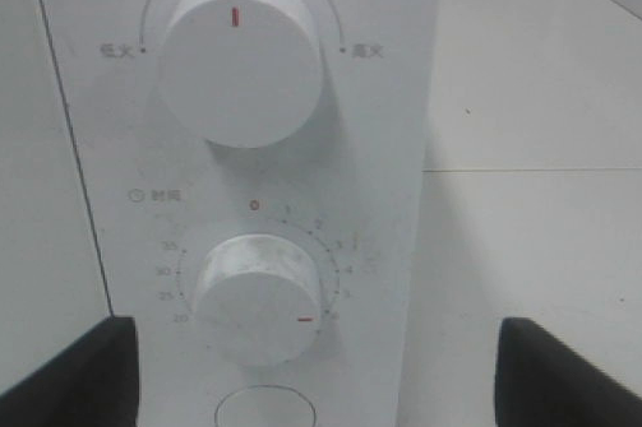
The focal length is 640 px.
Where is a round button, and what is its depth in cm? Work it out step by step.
Location: (262, 419)
Edges: (215, 419), (317, 419)
Span in the image = 317 - 215 = 102 px
Real span: about 3.6 cm
Distance from the camera = focal length * real span / span in the image = 640 * 3.6 / 102 = 22.6 cm
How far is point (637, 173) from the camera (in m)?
0.474
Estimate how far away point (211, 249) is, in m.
0.188
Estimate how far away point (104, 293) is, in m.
0.196
